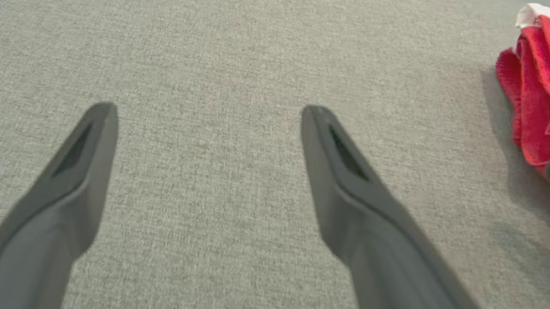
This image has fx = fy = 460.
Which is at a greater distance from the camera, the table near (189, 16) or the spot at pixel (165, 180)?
The table near (189, 16).
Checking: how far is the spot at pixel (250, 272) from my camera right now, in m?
0.188 m.
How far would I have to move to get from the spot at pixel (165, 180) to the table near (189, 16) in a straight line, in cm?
13.5 cm.
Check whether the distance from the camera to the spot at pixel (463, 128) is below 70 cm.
Yes.
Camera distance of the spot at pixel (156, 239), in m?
0.185 m.
